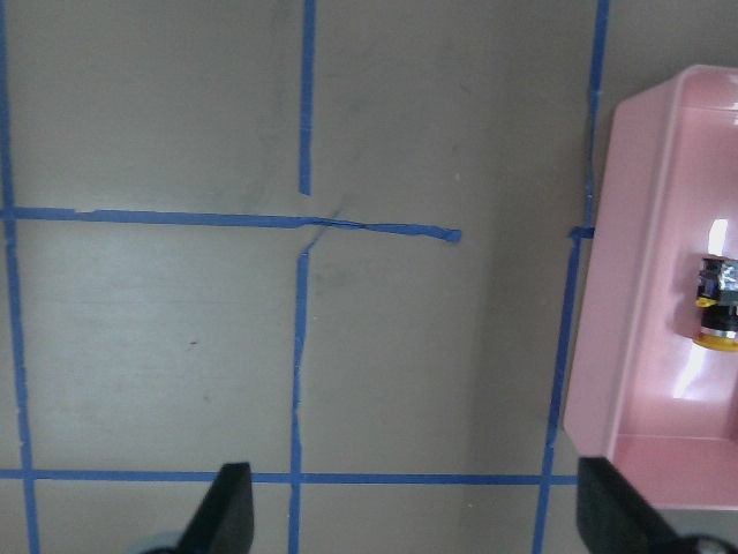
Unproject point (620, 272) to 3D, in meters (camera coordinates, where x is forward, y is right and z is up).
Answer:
(0.407, 0.190, 0.005)

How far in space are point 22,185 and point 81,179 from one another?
48 millimetres

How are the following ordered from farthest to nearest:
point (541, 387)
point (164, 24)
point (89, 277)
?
point (541, 387) → point (89, 277) → point (164, 24)

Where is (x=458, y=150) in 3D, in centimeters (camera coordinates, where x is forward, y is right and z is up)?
(44.6, 7.3, 10.7)

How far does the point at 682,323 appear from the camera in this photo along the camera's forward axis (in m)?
0.474

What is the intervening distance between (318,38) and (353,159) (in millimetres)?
98

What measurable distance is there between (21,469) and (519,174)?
1.671ft

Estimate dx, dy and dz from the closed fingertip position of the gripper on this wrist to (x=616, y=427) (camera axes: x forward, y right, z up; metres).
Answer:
(0.228, 0.166, -0.050)

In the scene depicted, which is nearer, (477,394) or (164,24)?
(164,24)

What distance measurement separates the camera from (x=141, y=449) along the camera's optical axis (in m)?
0.478

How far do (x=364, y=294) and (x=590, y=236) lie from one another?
0.202 metres

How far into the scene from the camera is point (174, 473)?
0.484 metres

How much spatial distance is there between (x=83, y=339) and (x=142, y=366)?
5.4 centimetres

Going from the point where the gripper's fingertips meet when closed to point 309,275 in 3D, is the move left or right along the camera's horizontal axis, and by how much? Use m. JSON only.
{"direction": "left", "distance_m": 0.064}

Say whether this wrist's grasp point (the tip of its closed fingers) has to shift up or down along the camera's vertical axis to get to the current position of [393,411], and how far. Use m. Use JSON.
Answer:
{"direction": "down", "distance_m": 0.061}

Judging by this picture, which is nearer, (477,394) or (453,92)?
(453,92)

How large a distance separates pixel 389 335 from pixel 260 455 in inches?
6.32

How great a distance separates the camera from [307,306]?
1.519 ft

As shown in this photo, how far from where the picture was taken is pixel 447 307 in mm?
468

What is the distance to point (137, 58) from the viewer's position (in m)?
0.423

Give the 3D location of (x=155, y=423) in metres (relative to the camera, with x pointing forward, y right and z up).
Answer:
(0.475, -0.191, -0.128)

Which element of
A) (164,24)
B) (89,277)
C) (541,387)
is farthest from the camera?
(541,387)

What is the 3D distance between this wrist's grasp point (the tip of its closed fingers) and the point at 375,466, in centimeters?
35.0

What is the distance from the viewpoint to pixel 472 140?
0.445m

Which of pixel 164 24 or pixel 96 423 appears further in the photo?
pixel 96 423

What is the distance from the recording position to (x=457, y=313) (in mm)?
470

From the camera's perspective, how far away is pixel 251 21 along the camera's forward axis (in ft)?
1.385
